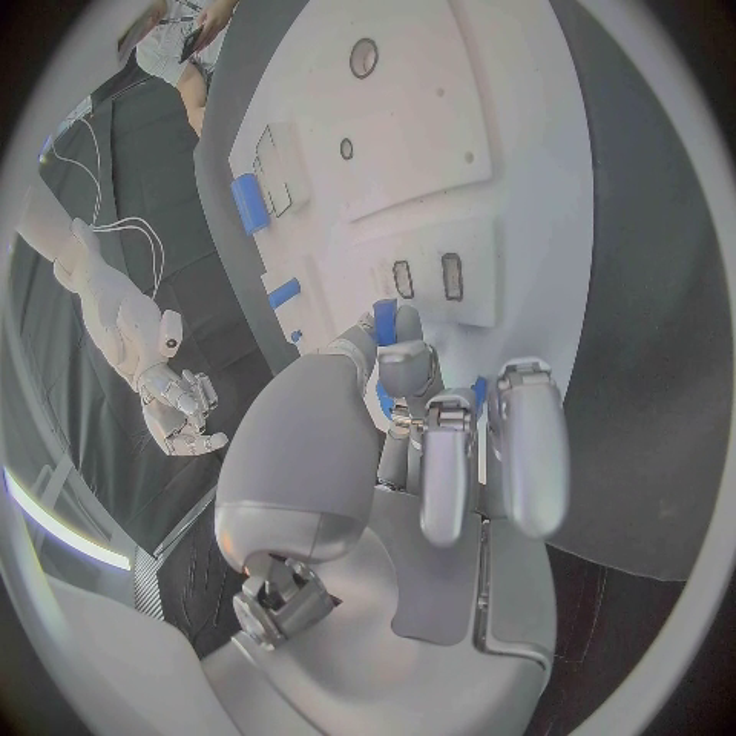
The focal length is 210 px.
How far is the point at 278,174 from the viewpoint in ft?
0.48

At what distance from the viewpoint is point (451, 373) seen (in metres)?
0.17

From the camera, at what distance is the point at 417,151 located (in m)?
0.09

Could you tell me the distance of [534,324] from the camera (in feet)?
0.32

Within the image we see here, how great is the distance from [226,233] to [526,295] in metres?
0.56

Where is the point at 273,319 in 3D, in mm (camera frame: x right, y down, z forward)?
(-208, -91, 415)

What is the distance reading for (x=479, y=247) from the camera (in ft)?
0.31

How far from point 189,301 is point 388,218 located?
1.06 metres

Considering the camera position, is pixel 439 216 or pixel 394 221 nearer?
pixel 439 216

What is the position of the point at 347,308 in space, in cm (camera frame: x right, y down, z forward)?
(-2.4, -5.3, 21.1)

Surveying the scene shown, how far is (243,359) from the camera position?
1047 mm

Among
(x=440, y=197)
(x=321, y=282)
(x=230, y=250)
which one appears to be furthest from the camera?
(x=230, y=250)

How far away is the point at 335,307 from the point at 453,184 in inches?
6.40

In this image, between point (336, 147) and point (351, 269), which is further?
point (351, 269)

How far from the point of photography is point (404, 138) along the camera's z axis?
8.7 centimetres

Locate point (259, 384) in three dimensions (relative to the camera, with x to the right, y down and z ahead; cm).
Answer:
(-67.7, 5.7, 117.1)

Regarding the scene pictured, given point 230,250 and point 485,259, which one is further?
point 230,250

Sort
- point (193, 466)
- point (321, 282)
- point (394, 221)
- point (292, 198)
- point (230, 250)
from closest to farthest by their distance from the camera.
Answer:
1. point (394, 221)
2. point (292, 198)
3. point (321, 282)
4. point (230, 250)
5. point (193, 466)

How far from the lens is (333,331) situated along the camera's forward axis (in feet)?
0.82

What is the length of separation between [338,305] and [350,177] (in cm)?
11.3

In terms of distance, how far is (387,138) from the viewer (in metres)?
0.09

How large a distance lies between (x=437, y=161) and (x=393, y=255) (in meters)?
0.06

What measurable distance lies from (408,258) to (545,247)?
83mm
